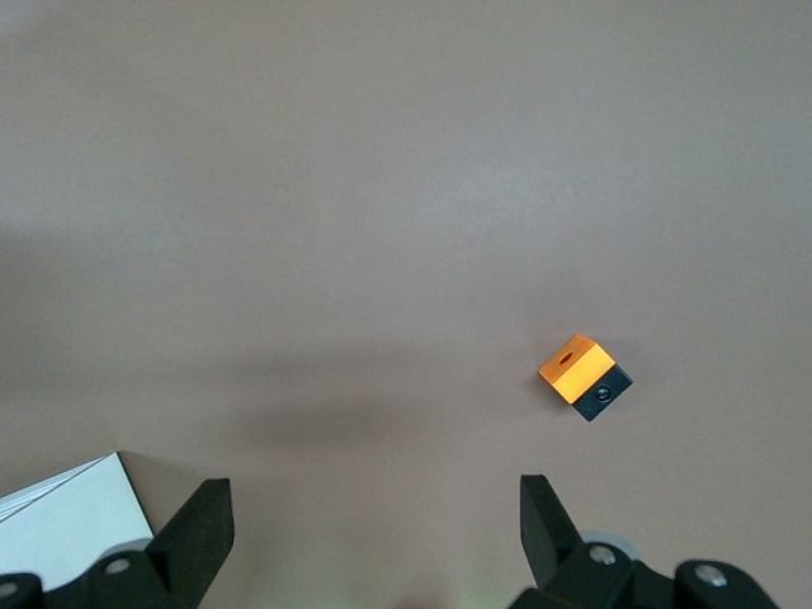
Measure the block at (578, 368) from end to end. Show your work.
Actual span ~ 8.7 cm
Edge pixels: (560, 350), (610, 402)
Span in pixels = sqrt((610 - 560)**2 + (402 - 350)**2) = 72 px
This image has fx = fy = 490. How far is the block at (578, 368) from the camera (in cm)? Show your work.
Distance from the camera = focal length * actual span / span in pixels = 490 * 8.7 / 72 = 59.2 cm
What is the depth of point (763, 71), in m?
0.597
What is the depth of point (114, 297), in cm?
65.7
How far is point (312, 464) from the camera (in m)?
0.671
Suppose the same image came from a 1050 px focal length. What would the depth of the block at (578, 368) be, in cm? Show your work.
Distance from the camera = focal length * actual span / span in pixels = 1050 * 8.7 / 72 = 126.9 cm
